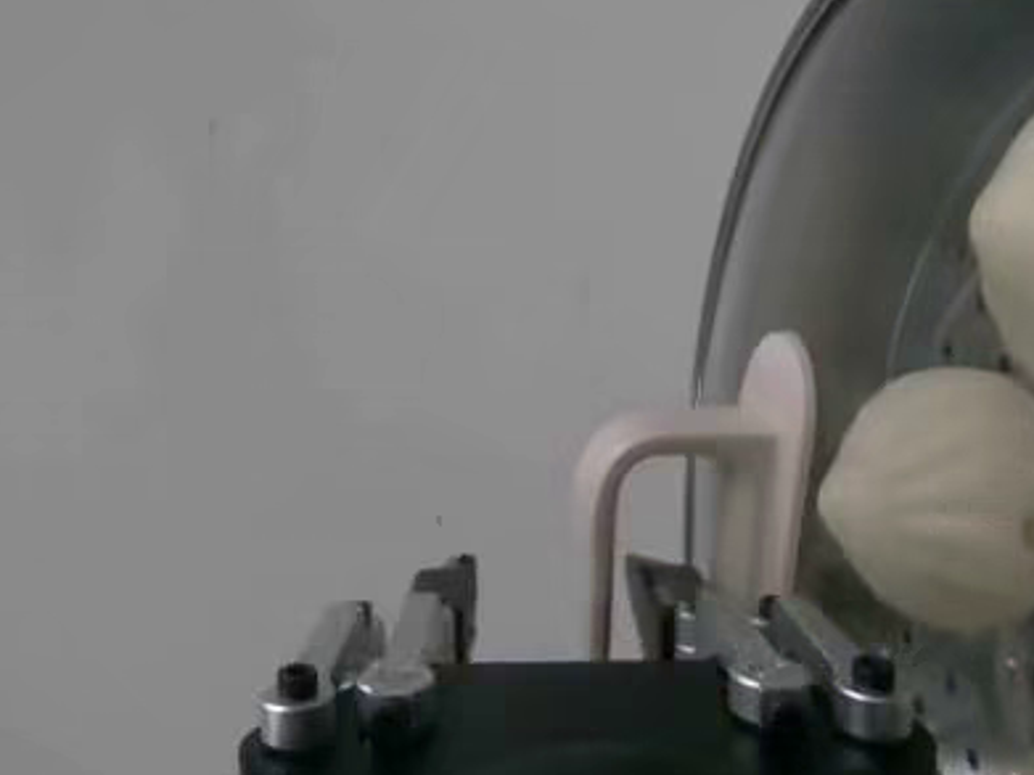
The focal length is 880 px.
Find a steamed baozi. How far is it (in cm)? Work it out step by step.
Location: (950, 503)
Edges: (899, 613), (1015, 381)
Apparent span = √((1015 - 899)² + (613 - 381)²) = 259 px
Actual span ≈ 7.4 cm
Depth = focal length · actual span / apparent span = 880 · 7.4 / 259 = 25.1 cm
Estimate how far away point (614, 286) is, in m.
0.517
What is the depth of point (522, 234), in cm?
51.0
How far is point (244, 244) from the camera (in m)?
0.503
